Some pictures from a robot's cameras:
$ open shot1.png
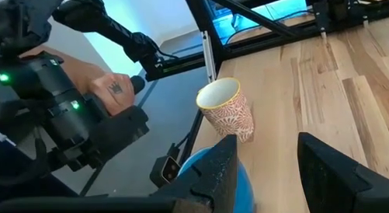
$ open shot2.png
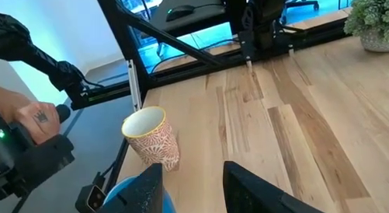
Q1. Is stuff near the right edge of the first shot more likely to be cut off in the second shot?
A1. No.

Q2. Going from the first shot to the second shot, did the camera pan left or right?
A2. Right.

